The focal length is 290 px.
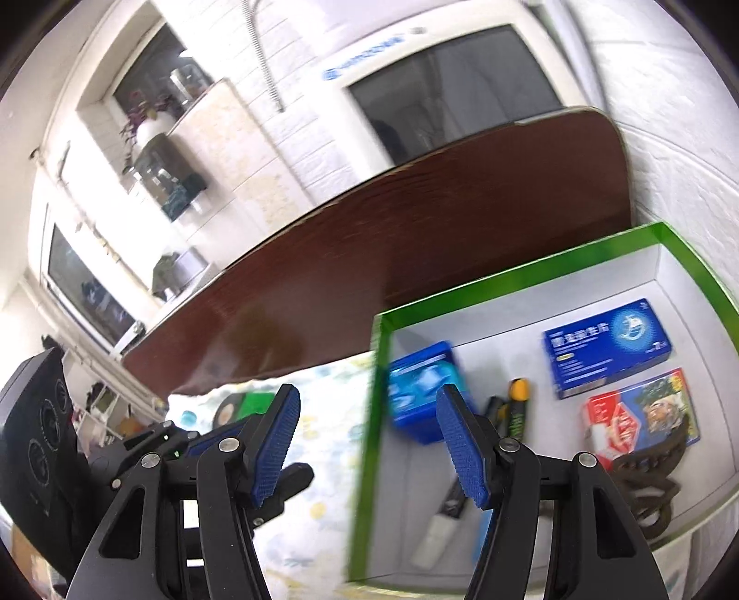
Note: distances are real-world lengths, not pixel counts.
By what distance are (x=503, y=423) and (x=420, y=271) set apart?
0.131 meters

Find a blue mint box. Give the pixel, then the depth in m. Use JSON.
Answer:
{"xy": [423, 388], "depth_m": 0.184}

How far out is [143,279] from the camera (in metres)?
0.945

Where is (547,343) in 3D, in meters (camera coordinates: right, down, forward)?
(0.139, 0.021, 0.189)

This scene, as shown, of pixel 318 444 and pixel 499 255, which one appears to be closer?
pixel 499 255

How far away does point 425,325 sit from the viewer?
0.796ft

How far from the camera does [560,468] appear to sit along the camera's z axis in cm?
6.2

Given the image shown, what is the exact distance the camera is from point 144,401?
176.8 cm

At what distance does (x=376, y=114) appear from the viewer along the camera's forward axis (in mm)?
182

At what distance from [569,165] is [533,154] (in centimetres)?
3.1

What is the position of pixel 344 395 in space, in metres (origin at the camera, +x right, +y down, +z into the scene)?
(-0.025, 0.085, 0.295)

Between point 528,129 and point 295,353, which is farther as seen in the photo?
point 295,353

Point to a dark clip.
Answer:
(647, 476)

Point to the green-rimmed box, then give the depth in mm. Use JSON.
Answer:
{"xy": [508, 277], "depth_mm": 197}

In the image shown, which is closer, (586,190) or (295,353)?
(586,190)

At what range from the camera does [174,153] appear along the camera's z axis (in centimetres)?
57.0

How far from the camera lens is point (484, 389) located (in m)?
0.214

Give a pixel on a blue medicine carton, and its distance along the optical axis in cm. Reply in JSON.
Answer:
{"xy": [605, 351], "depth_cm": 15.3}

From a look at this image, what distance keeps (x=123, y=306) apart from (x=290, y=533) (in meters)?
1.531

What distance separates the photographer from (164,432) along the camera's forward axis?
0.135 m

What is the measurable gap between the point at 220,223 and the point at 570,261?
897 mm
